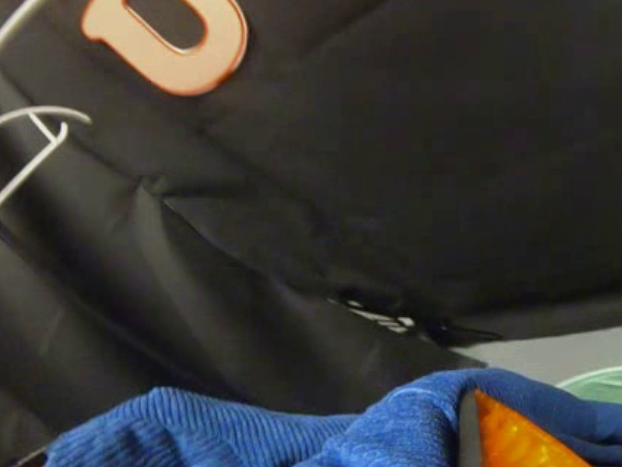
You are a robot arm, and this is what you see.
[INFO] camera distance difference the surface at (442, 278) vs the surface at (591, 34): 529 mm
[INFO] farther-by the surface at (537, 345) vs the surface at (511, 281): 152 mm
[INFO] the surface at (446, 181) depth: 822 mm
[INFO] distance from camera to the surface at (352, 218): 969 mm
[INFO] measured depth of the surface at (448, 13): 577 mm
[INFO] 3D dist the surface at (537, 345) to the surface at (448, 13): 1010 mm
